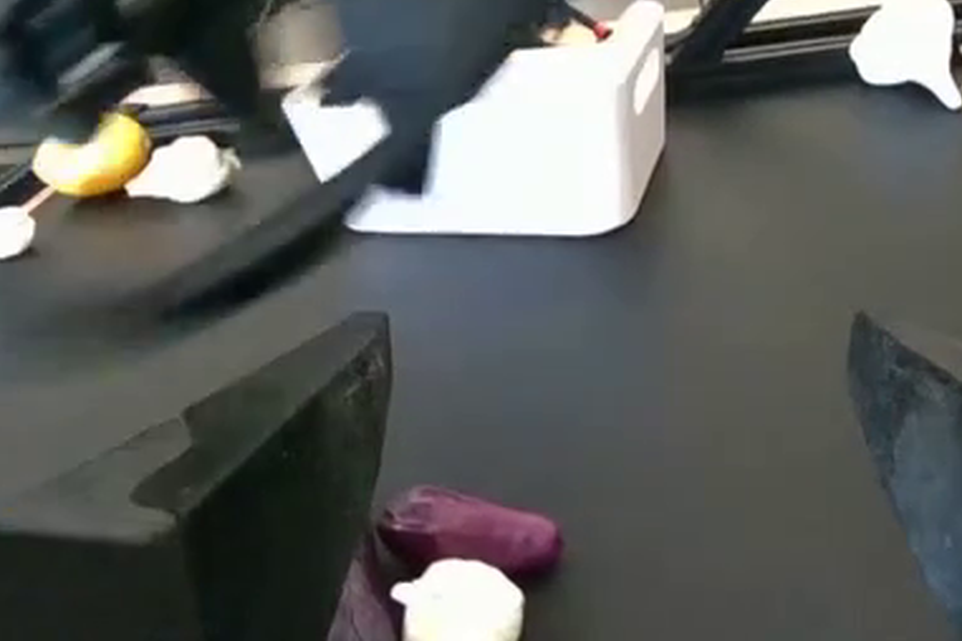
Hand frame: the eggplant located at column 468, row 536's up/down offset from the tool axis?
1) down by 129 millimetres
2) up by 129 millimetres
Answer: 1
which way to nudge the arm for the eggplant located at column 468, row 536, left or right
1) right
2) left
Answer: 2
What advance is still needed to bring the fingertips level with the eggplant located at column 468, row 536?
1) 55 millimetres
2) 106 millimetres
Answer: 2
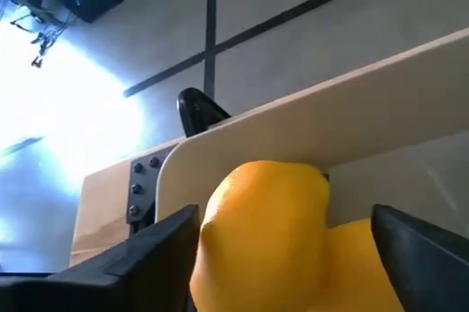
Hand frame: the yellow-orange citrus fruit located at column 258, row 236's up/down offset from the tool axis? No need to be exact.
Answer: down by 6 millimetres
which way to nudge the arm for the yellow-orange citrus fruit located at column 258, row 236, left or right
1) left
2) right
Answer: 1
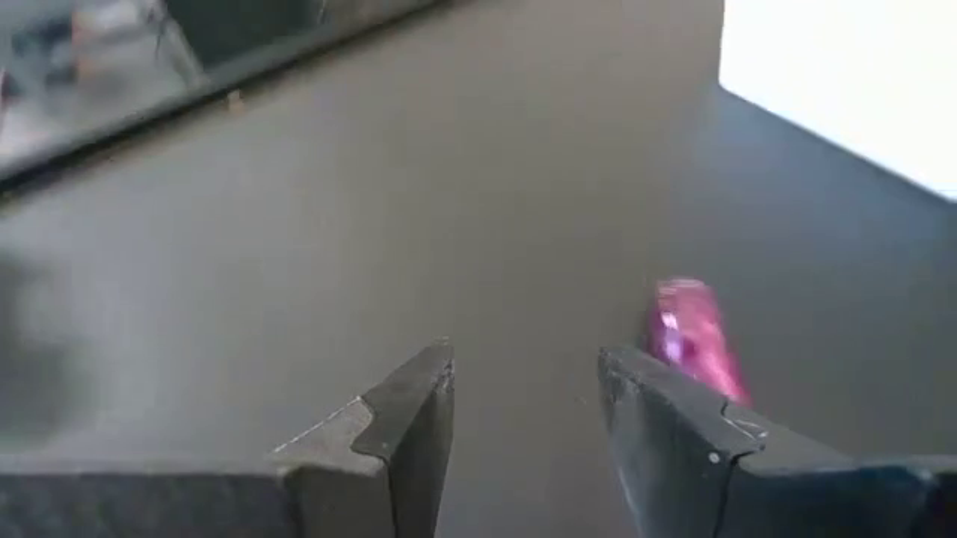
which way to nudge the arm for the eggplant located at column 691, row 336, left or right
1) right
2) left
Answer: 1
